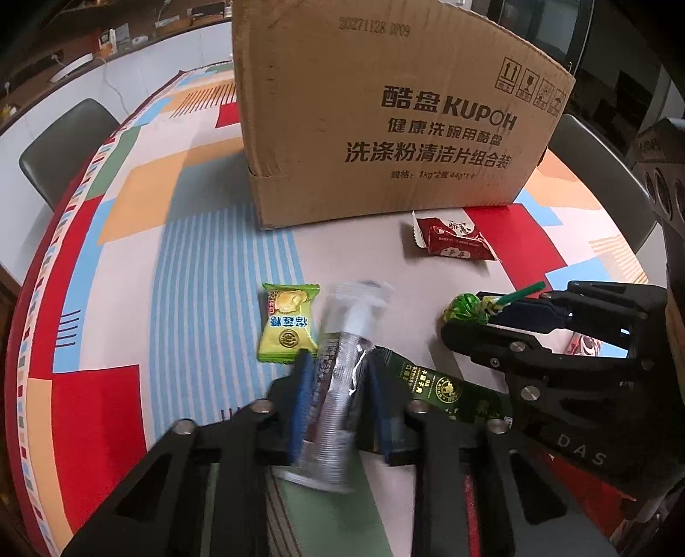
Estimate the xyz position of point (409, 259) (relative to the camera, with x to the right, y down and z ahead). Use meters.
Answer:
(0.044, -0.020, 0.162)

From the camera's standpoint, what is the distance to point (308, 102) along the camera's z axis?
9.4cm

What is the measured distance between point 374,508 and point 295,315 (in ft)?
0.331

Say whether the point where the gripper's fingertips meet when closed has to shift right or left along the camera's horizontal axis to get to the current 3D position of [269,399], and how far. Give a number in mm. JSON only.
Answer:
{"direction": "left", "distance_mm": 24}

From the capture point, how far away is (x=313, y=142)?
114 millimetres

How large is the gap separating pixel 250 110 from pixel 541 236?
256 millimetres

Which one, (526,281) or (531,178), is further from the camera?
(531,178)

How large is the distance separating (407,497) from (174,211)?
0.242 m

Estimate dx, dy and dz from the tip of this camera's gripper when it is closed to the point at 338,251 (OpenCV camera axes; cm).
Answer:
(0.0, -6.0, 3.0)

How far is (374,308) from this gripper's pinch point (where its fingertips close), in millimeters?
32

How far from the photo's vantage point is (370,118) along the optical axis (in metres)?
0.109

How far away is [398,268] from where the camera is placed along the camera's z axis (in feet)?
0.517

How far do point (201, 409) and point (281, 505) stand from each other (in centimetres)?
5.9

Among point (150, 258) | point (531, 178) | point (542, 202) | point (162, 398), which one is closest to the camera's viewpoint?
point (162, 398)

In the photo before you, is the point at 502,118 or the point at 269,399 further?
the point at 502,118

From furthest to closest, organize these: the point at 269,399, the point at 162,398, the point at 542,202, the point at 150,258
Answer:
the point at 542,202, the point at 150,258, the point at 162,398, the point at 269,399

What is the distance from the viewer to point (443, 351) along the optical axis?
0.132 metres

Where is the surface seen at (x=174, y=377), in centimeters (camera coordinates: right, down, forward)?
(-8.6, 4.4, 11.2)

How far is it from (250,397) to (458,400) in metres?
0.099

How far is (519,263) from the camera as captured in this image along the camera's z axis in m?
0.171

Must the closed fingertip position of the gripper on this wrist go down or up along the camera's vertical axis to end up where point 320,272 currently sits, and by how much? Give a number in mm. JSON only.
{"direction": "up", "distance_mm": 46}

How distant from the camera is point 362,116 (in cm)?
10.8

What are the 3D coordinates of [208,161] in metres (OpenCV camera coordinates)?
(-0.127, -0.127, 0.211)

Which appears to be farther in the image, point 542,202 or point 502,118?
point 542,202

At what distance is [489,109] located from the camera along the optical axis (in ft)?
0.361

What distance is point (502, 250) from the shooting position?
0.579ft

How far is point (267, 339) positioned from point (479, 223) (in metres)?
0.181
